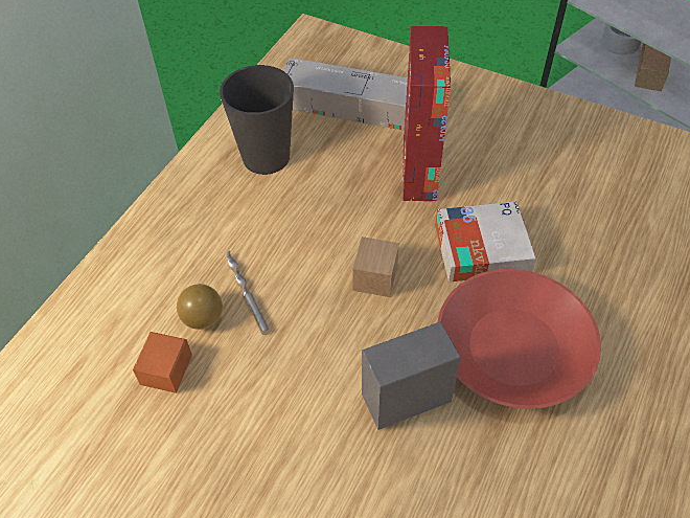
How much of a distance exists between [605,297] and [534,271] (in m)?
0.071

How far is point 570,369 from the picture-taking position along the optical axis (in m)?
0.677

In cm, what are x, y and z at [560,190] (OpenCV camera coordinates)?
(23.1, -7.3, 81.8)

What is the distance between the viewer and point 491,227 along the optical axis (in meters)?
0.756

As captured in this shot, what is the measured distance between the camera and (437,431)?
657 mm

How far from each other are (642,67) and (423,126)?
1.296 meters

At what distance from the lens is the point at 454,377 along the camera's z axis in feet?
2.078

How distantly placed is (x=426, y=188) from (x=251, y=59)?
4.961ft

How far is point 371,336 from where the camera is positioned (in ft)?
2.343

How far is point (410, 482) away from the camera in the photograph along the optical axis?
630 mm

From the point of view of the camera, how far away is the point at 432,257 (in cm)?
76.8

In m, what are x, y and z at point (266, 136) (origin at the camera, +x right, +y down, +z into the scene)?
(-0.082, -0.127, 0.784)

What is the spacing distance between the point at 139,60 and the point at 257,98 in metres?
0.492

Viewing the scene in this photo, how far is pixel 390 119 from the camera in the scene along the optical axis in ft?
2.850

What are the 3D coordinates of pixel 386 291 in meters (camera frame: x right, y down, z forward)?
(0.040, 0.031, 0.733)

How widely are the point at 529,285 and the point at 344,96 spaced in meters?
0.305

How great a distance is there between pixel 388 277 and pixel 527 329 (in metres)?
0.138

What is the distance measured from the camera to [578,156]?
84.8cm
